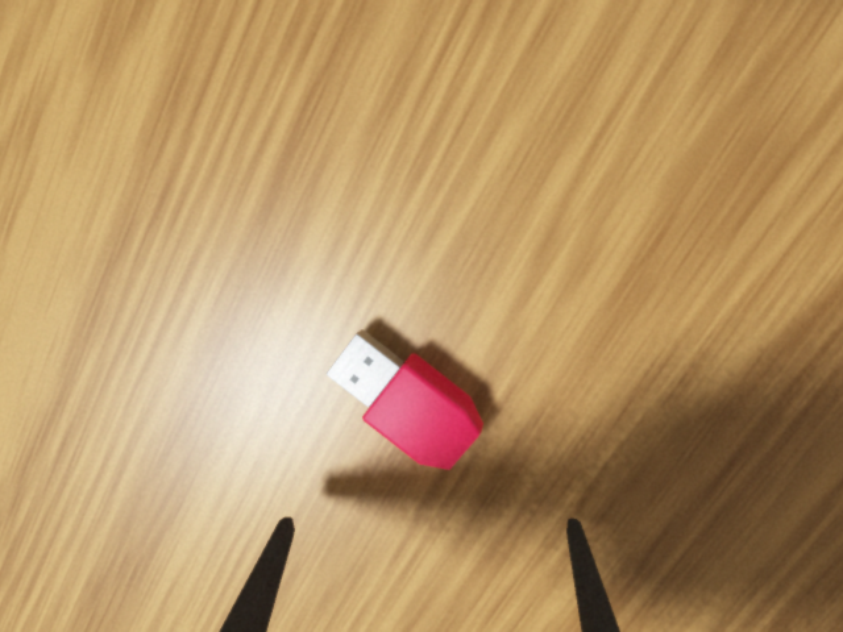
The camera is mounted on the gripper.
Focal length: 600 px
Input: Estimate how far the plug at (408, 402) sits to the left or right of the gripper tips.
Output: Left 0.4 cm
Input: Relative to my fingertips, how far to the side is the surface at (81, 161)?
Output: Left 7.9 cm
Input: What forward advance puts the fingertips level with the plug at (408, 402)?
Output: 0.8 cm
Input: How far apart sideways are the gripper tips and the surface at (210, 383), and in what direction?
Output: Left 5.3 cm
Input: Fingertips to the surface at (148, 570), what's the distance?
Output: 8.1 cm
Input: Given the gripper's current pointing direction, how far ahead of the fingertips is the surface at (81, 161)?
Output: 3.9 cm
